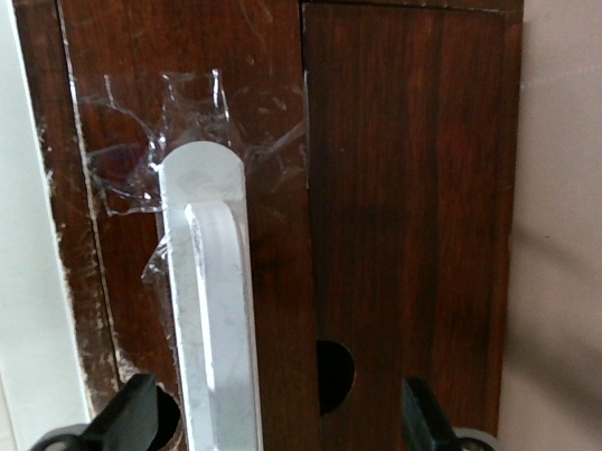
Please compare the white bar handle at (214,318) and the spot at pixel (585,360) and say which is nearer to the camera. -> The white bar handle at (214,318)
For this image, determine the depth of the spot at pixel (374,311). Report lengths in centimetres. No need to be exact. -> 21 cm
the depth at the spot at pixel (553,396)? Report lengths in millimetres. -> 220 mm
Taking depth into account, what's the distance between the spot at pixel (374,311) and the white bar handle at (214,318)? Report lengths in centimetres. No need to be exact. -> 9 cm
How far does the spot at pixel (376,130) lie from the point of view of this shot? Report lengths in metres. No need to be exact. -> 0.18 m
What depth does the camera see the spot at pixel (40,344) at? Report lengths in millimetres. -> 173 mm
